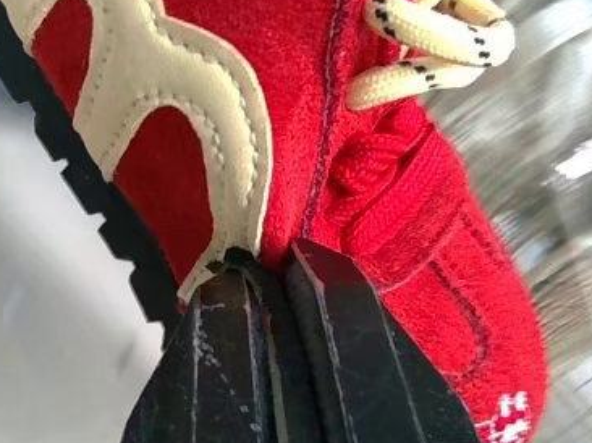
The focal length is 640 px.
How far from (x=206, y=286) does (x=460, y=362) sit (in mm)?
63

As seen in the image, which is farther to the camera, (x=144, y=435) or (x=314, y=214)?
(x=314, y=214)

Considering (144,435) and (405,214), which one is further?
(405,214)

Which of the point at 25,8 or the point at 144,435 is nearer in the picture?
the point at 144,435

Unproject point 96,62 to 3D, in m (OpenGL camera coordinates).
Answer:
(-0.032, 0.026, -0.100)

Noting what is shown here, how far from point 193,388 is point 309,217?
4.0 centimetres

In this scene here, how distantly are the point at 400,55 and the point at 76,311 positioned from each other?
0.179 metres

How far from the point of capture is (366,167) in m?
0.106

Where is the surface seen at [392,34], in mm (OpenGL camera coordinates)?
(13, 26, -92)

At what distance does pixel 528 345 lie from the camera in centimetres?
12.7

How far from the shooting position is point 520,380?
125 millimetres

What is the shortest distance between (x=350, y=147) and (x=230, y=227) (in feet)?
0.081

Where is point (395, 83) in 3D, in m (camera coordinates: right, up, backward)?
(0.014, 0.020, -0.095)

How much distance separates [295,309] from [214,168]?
0.085ft

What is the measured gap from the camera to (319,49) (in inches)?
3.62

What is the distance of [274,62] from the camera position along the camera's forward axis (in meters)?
0.090

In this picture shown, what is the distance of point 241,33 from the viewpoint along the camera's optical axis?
9.1 centimetres

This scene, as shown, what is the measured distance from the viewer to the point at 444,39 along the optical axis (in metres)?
0.090

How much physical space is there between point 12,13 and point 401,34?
0.065 metres

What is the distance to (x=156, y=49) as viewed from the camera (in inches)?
3.71

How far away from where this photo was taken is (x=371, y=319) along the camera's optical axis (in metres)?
0.071
